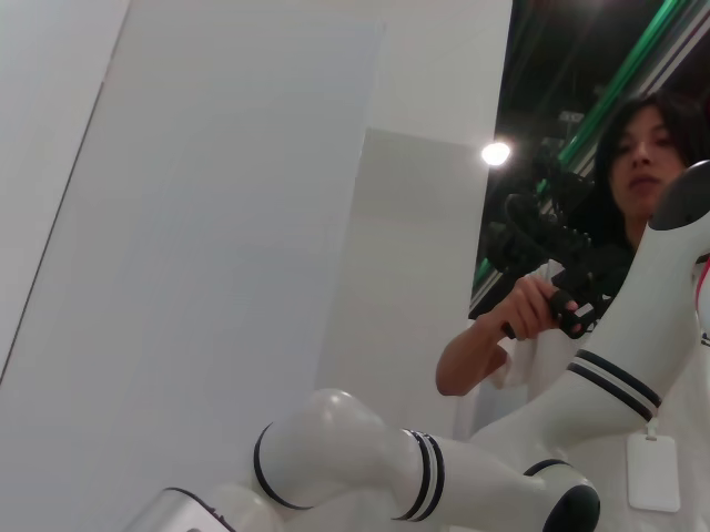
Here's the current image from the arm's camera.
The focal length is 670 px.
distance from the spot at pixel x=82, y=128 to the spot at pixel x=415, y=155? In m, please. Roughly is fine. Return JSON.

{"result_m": 1.3}

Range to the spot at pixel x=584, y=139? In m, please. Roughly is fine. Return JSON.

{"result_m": 4.5}

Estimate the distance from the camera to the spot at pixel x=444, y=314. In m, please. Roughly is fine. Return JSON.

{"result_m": 1.9}

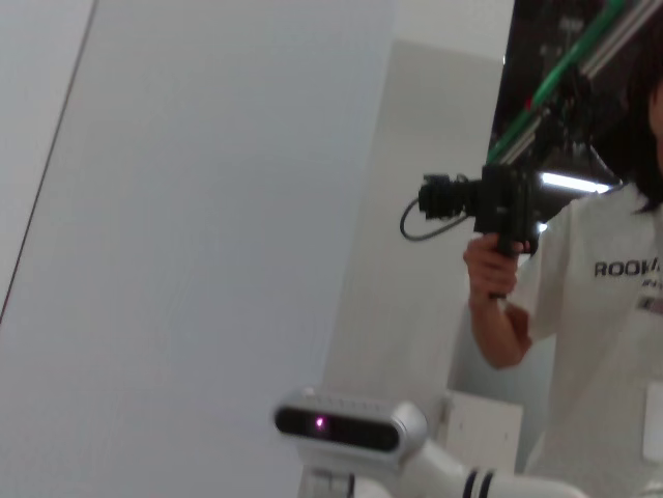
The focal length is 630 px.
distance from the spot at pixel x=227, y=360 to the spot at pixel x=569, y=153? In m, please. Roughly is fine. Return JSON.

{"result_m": 0.8}

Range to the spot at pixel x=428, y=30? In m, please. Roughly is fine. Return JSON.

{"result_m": 1.9}

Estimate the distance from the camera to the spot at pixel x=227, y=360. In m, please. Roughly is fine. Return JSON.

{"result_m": 0.8}

